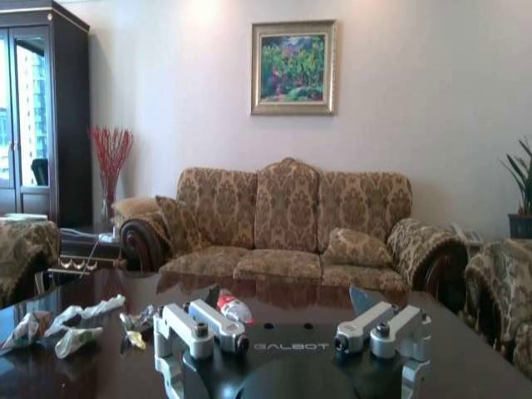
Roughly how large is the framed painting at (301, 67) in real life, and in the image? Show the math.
Physical size ≈ 78.7 cm
Edges: (252, 67), (336, 67)
Size in pixels = 336 - 252 = 84 px
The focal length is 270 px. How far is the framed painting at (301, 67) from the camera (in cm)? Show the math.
Depth = focal length · physical size / size in pixels = 270 · 78.7 / 84 = 253.0 cm
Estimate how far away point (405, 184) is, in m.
2.148
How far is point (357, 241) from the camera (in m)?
1.854
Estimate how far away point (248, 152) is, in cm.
265.3
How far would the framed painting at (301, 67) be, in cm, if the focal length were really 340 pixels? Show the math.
Depth = focal length · physical size / size in pixels = 340 · 78.7 / 84 = 318.5 cm
